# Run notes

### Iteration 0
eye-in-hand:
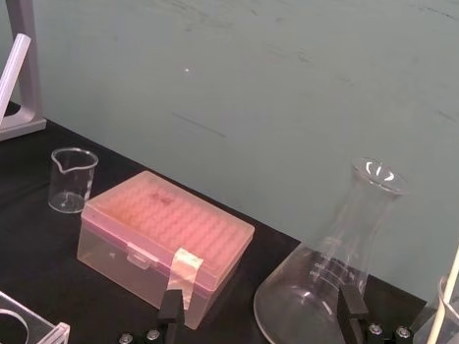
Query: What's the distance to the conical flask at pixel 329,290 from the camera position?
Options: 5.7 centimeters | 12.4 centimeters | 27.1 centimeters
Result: 27.1 centimeters
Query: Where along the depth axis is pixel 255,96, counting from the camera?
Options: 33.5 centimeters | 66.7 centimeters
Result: 66.7 centimeters
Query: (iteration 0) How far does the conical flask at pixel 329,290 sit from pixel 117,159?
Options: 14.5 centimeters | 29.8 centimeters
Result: 29.8 centimeters
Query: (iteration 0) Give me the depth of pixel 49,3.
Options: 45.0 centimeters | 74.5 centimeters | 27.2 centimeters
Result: 74.5 centimeters

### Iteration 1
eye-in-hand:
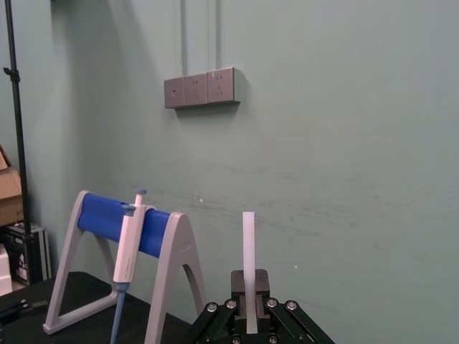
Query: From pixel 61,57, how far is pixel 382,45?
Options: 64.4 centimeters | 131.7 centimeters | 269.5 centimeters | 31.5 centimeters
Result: 131.7 centimeters
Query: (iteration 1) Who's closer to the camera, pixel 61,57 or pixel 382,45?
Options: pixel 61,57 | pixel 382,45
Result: pixel 382,45
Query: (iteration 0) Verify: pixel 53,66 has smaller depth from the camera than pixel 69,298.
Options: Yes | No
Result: No
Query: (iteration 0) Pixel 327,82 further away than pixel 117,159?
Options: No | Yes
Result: Yes
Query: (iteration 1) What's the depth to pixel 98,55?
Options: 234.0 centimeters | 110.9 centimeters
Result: 110.9 centimeters
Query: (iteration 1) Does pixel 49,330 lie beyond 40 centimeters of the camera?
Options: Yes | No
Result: Yes
